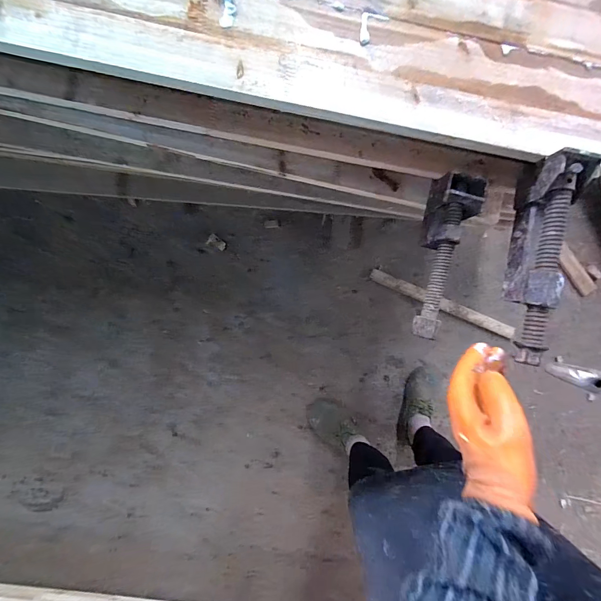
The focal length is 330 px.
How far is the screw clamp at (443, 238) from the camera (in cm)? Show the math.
Opposite edges: (466, 173), (413, 332)
Actual span: about 21.3 cm
Span in the image = sqrt((466 - 413)^2 + (332 - 173)^2) = 168 px
Depth = focal length * actual span / span in the image = 330 * 21.3 / 168 = 41.8 cm
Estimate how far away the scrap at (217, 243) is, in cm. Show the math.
Opposite edges: (207, 238), (225, 250)
Actual span: about 6.4 cm
Span in the image = sqrt((225 - 207)^2 + (250 - 238)^2) = 22 px
Depth = focal length * actual span / span in the image = 330 * 6.4 / 22 = 96.0 cm
